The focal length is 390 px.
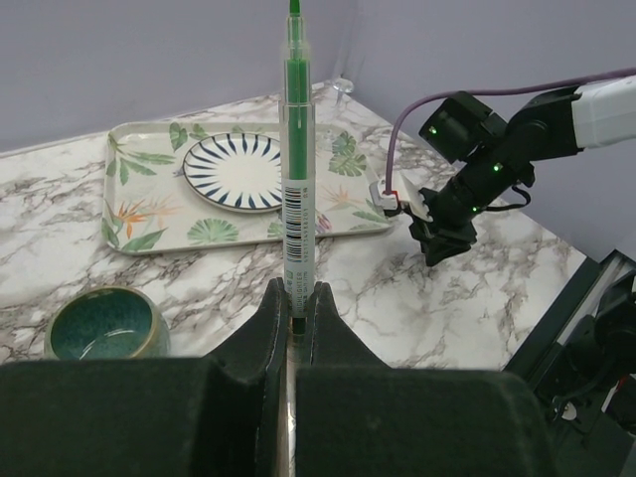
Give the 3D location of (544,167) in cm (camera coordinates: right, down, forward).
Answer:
(43.3, -14.7, 74.8)

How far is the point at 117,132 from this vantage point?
66.1 centimetres

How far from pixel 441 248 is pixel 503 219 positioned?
25.5 cm

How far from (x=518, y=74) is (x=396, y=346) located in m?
0.563

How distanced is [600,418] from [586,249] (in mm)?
378

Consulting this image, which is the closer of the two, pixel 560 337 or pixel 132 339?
pixel 132 339

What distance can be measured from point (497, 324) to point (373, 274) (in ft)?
0.625

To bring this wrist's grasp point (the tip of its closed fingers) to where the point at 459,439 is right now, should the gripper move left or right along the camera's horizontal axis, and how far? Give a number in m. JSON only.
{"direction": "right", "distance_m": 0.017}

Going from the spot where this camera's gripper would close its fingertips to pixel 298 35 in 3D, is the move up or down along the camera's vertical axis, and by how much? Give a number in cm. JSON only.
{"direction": "up", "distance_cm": 7.0}

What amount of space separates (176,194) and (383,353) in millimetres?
383

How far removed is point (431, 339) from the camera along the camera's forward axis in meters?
0.515

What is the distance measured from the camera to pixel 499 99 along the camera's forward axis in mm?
753

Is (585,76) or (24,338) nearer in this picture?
(24,338)

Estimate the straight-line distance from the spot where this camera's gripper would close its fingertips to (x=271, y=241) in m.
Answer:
0.430

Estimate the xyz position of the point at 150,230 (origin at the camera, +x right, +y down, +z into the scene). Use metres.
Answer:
(-0.237, -0.018, 0.541)

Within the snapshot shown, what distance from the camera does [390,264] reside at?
0.592 metres

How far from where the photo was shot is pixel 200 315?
47.3cm

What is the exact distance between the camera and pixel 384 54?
35.08 inches

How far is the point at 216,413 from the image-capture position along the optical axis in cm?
4.5

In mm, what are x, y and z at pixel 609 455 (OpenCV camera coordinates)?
(338, 248, 451)

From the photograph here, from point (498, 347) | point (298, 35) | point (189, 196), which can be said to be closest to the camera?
point (298, 35)

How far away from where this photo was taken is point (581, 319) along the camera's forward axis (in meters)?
0.585

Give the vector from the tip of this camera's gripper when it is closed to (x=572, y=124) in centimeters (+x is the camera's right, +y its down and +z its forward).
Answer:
(25.3, -13.5, 22.7)

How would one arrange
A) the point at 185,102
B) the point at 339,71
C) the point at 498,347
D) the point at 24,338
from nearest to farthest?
the point at 24,338, the point at 498,347, the point at 185,102, the point at 339,71

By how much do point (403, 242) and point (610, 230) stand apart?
40.7 centimetres

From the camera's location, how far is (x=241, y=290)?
509 millimetres
